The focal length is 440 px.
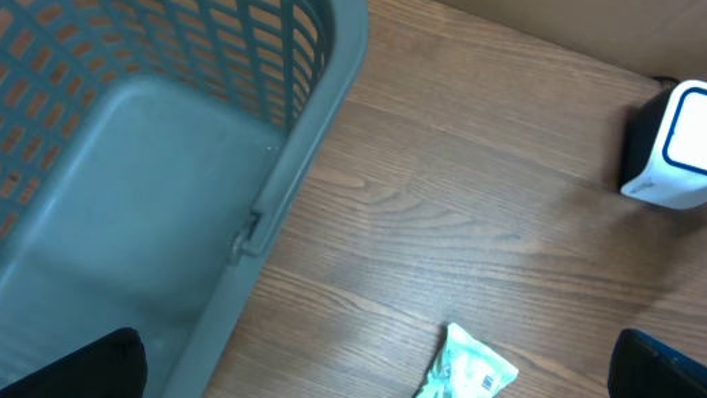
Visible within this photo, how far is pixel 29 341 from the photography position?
0.441m

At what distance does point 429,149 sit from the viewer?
51.3 cm

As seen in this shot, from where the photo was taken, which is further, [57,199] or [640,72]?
[640,72]

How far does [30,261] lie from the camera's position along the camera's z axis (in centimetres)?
45.7

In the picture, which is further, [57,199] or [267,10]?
[57,199]

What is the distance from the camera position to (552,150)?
1.706 feet

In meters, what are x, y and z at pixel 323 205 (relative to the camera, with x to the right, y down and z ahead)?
(-0.033, 0.007, 0.493)

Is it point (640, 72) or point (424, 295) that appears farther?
point (640, 72)

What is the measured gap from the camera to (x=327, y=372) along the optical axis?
456 mm

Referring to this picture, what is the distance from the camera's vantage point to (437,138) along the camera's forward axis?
1.695 ft

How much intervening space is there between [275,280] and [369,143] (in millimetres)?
185

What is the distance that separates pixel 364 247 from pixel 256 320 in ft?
0.447

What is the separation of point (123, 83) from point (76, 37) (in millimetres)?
85

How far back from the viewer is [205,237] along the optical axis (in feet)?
1.542

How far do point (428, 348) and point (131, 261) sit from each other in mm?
322

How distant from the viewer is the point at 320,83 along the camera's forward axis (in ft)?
0.726

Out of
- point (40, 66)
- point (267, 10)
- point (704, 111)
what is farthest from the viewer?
point (704, 111)

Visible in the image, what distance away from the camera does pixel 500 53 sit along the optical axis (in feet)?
1.786

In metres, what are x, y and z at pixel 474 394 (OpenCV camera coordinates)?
(0.119, 0.191, 0.426)

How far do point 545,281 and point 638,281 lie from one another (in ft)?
0.363

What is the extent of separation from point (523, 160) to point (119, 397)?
50.2 centimetres

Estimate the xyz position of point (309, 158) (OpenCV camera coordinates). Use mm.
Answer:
(-21, -20, 217)

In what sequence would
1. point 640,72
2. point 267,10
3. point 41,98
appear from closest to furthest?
point 267,10 → point 41,98 → point 640,72
